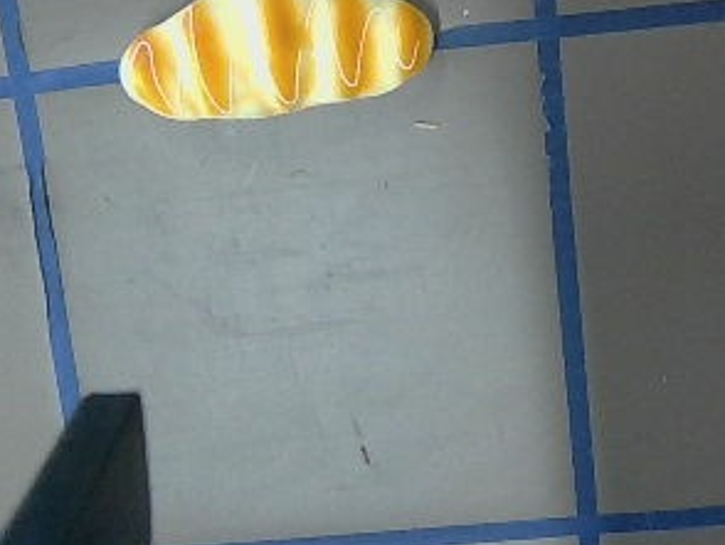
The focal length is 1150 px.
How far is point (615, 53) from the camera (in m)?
0.51
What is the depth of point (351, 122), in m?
0.53
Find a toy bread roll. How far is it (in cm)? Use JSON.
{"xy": [277, 43], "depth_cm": 48.5}
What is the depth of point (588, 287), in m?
0.53
